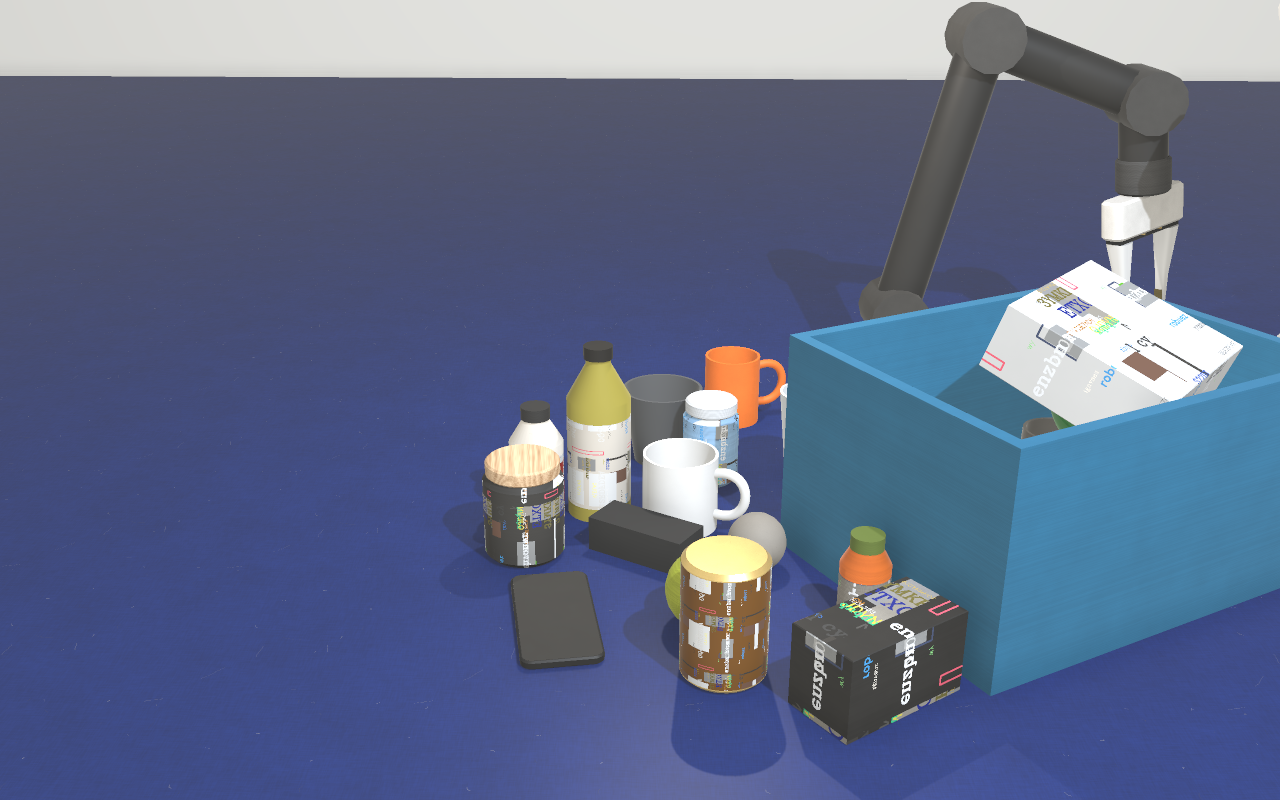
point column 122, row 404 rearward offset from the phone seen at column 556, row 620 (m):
0.49
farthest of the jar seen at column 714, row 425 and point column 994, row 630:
jar seen at column 714, row 425
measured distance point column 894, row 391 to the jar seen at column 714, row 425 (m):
0.32
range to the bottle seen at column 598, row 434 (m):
1.28
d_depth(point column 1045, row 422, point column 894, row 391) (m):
0.22
